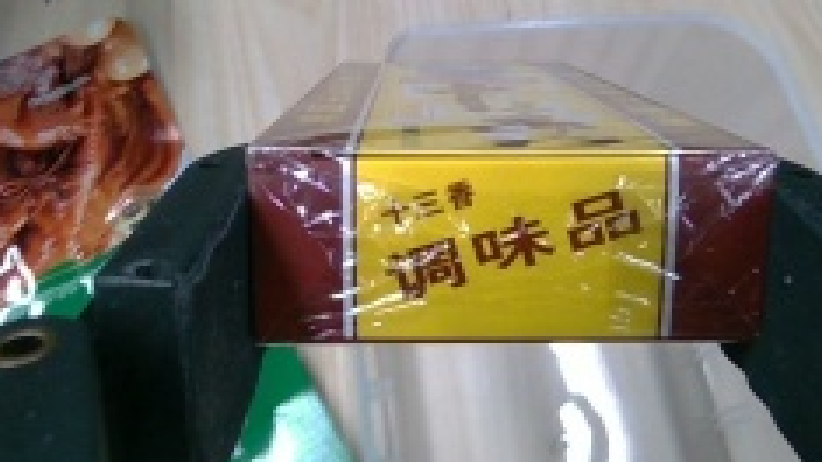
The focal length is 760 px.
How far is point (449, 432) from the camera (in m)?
0.268
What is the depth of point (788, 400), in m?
0.083
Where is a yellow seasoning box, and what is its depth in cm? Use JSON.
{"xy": [494, 201], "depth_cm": 8.4}
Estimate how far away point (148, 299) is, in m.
0.067
